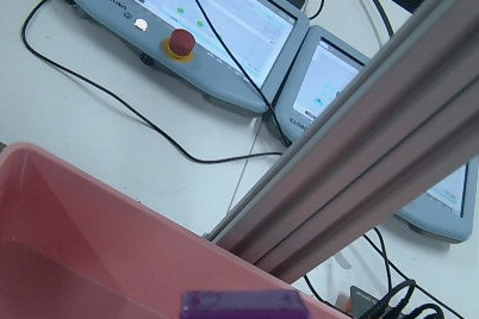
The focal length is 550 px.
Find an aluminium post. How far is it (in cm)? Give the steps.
Position in the image: (394, 147)
Endpoints: (369, 64), (469, 160)
Size in the image = sqrt((469 - 369)^2 + (160 - 64)^2) = 139 px
Actual size: about 6.4 cm
Depth = focal length * actual size / size in the image = 550 * 6.4 / 139 = 25.3 cm
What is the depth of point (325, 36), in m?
0.772
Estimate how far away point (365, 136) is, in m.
0.269
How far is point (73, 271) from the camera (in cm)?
38.8
